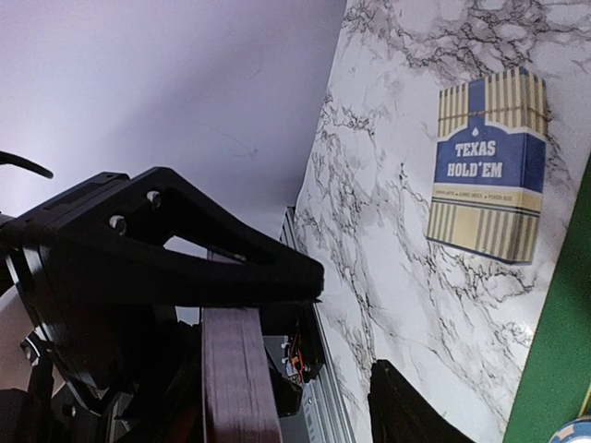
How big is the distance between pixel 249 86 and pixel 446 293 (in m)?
0.412

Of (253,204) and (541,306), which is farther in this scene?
(253,204)

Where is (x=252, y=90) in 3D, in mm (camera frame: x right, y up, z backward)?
(-55, 200, -468)

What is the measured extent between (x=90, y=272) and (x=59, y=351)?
5.0 centimetres

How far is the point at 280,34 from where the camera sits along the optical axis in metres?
0.420

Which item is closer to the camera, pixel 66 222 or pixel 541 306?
pixel 66 222

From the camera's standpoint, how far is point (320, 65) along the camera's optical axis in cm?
45.3

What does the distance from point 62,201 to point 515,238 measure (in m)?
0.177

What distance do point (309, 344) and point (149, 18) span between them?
0.510 metres

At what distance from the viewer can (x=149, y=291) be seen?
0.078 meters

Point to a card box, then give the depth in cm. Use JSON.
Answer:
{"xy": [488, 167], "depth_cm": 13.0}

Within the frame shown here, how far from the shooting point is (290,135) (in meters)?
0.520

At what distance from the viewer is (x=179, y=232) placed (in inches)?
4.55

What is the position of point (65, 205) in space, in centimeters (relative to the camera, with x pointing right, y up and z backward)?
(-7.3, 0.5, -8.7)

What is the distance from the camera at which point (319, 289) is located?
0.091 metres

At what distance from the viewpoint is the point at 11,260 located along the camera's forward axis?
0.075 m

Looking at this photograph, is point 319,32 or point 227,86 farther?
point 227,86

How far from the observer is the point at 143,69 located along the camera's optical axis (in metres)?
0.418
